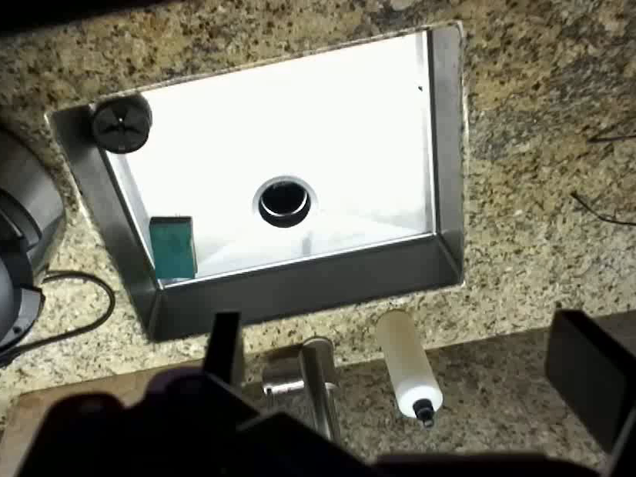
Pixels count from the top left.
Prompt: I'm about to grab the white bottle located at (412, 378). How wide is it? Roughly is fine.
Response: approximately 6 cm

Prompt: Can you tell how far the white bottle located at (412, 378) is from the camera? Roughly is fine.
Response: approximately 83 cm

